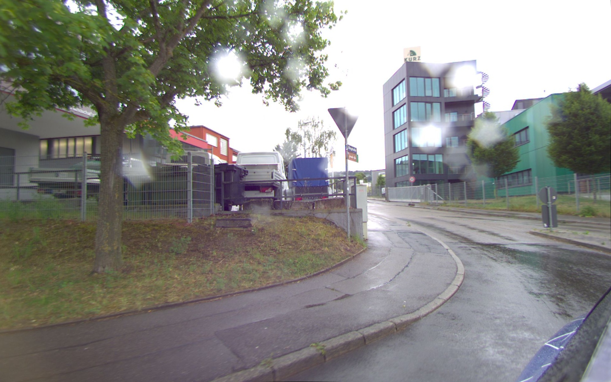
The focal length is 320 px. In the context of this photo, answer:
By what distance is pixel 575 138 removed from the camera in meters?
18.7

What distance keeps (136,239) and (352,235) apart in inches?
182

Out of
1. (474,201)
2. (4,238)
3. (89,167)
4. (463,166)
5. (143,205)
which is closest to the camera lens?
(4,238)

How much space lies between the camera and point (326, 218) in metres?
7.51

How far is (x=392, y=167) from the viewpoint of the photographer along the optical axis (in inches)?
2235

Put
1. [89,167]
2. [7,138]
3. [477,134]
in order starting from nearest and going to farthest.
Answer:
[89,167] < [7,138] < [477,134]

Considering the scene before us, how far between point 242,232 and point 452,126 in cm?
5259

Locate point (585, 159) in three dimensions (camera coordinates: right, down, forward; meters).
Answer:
(16.73, -1.61, 18.63)

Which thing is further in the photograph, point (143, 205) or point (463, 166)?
point (463, 166)

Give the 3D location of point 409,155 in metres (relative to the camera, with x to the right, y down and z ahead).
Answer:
(17.14, -4.85, 50.12)

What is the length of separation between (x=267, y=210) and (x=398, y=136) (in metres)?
50.7

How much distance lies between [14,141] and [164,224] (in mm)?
14183

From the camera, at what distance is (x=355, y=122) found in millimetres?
7291

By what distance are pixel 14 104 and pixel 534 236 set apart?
553 inches

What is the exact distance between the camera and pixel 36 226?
6.75 metres

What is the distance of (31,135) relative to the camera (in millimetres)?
16179

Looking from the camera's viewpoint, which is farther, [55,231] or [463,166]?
[463,166]

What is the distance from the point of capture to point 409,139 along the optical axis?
1969 inches

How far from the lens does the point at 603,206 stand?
51.7ft

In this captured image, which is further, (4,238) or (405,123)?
(405,123)

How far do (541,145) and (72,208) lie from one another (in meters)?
34.7

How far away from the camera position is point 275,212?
7.80m

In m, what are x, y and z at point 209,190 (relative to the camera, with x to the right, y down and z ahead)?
(-2.36, 0.07, 8.10)
